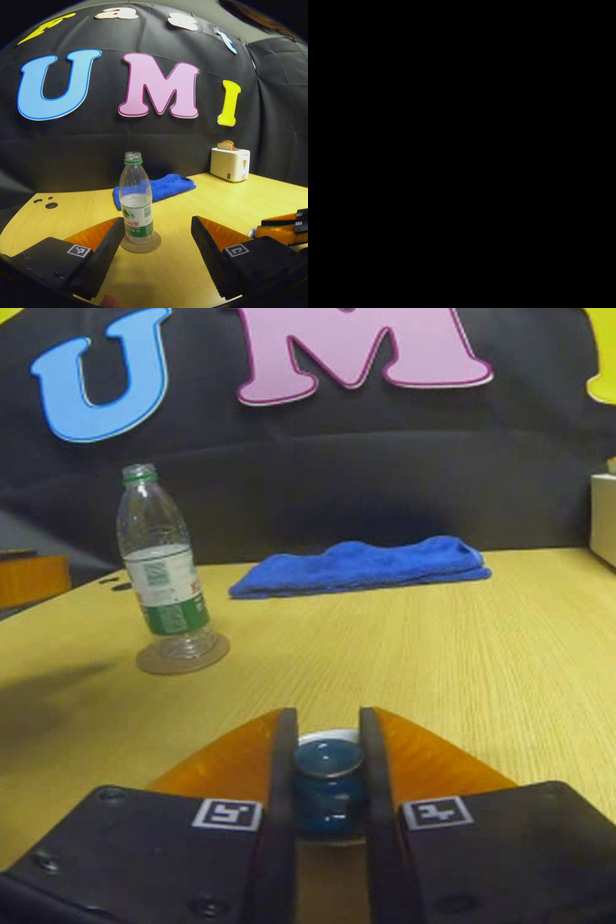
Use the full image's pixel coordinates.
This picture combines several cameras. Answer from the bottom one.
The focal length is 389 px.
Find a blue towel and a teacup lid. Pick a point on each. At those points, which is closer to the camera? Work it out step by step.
Blue towel: at (360, 565), depth ≈ 54.8 cm
Teacup lid: at (328, 783), depth ≈ 9.8 cm
Comparison: 9.8 < 54.8
Closer: teacup lid
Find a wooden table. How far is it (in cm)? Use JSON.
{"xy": [579, 688], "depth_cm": 23.4}
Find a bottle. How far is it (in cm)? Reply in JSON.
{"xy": [162, 563], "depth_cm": 32.8}
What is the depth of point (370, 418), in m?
0.529
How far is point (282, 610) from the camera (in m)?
0.475
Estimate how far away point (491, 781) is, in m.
0.083
